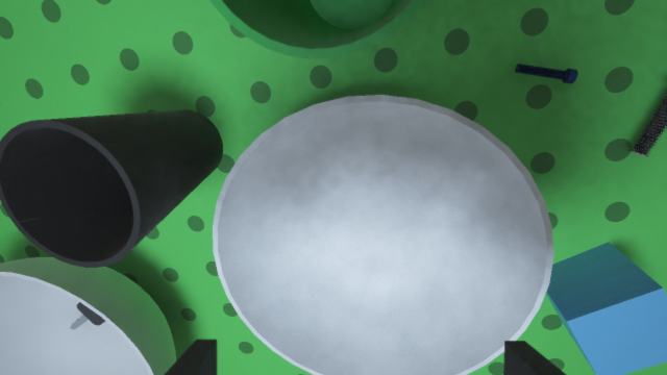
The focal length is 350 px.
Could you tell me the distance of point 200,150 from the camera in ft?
0.680

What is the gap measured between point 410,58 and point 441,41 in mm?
19

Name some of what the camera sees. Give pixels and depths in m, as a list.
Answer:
- cube [611, 310]: 0.190 m
- bolt [548, 73]: 0.192 m
- cup [90, 191]: 0.193 m
- bowl [383, 240]: 0.245 m

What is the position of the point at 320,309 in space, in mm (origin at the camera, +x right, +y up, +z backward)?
(-9, -88, -253)

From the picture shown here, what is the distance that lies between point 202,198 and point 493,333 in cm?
21.4

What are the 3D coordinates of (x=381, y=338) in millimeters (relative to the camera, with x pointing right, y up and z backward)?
(34, -106, -246)

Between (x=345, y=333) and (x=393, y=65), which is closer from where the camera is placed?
(x=393, y=65)

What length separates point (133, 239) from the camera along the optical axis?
15.3 cm

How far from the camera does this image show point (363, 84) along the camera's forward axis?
21.4cm

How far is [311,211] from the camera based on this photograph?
24.4 cm

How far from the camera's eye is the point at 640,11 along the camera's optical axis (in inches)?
7.14

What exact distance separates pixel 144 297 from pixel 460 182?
0.239 meters

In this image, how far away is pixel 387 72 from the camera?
210mm

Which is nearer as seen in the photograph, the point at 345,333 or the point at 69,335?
the point at 345,333

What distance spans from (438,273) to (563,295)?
0.073 m

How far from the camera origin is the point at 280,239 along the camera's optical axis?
244 mm

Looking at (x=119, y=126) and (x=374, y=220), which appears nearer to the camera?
(x=119, y=126)

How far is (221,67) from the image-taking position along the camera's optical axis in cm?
22.3
